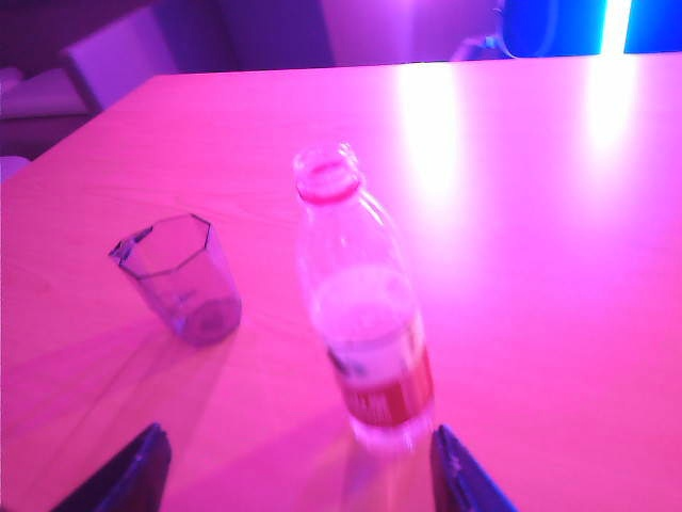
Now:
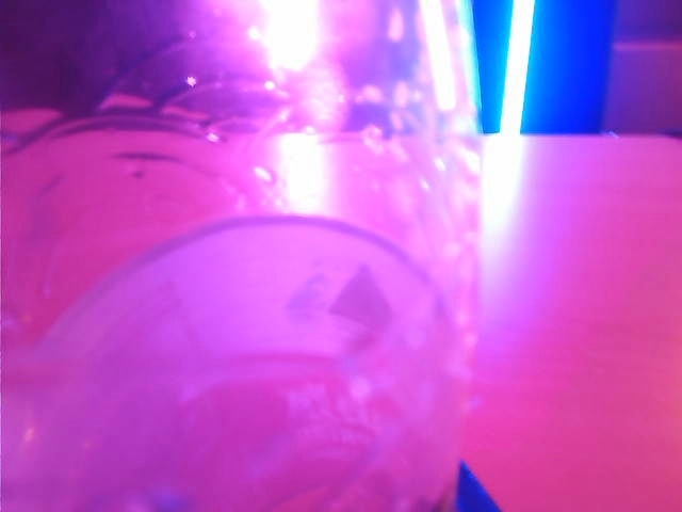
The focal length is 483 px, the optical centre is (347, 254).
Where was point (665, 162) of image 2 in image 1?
out of view
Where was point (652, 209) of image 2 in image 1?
out of view
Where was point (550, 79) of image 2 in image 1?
out of view
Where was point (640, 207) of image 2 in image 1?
out of view
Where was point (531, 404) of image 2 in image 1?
[515, 278]
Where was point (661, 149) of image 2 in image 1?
out of view
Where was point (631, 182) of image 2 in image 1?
out of view
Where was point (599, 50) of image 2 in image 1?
out of view
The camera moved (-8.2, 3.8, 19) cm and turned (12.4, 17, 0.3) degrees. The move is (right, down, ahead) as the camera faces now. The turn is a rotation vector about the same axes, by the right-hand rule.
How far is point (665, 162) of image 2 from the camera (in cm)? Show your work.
In image 1: out of view, so can't triangulate
Estimated depth ~ 59.5 cm
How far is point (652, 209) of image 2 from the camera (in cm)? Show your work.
In image 1: out of view, so can't triangulate
Estimated depth ~ 48.3 cm
